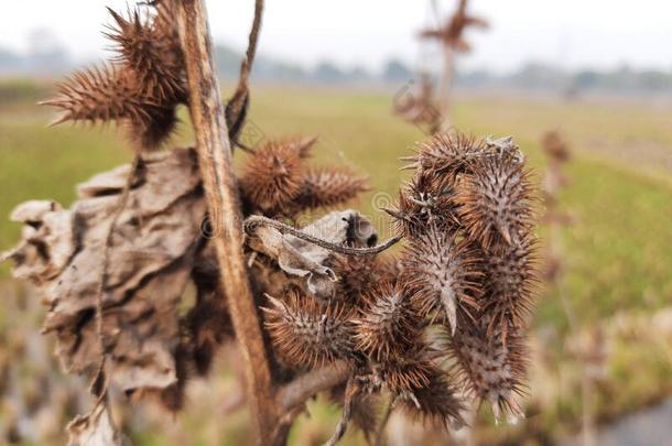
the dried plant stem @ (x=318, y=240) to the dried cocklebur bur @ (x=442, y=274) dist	3.1cm
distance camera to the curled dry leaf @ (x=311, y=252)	21.9cm
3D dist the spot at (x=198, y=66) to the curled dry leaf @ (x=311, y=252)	5.3cm
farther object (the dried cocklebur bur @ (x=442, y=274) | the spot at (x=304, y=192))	the spot at (x=304, y=192)
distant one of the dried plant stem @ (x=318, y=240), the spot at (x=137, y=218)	the spot at (x=137, y=218)
